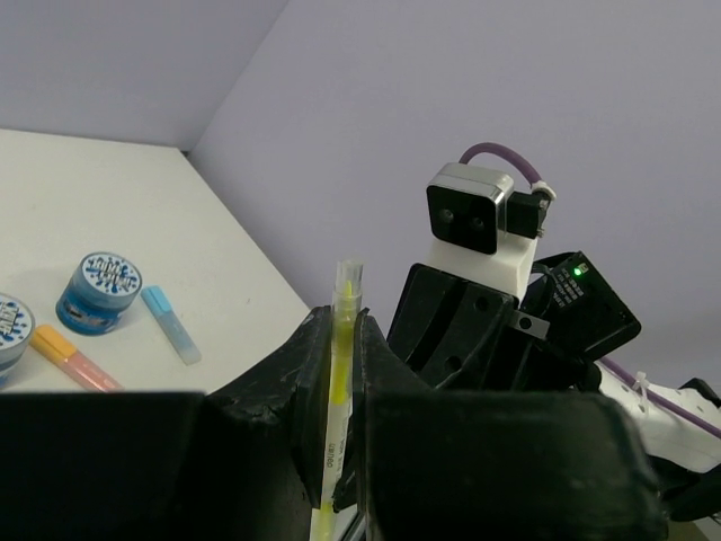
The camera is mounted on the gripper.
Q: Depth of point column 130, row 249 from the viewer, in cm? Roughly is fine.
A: ~61 cm.
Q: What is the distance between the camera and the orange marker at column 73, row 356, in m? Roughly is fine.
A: ~0.44 m.
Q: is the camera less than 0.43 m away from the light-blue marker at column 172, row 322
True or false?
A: False.
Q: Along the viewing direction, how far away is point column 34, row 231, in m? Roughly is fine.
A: ~0.52 m.
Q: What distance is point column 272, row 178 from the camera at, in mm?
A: ~844 mm.
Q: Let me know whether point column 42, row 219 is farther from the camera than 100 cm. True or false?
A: False.
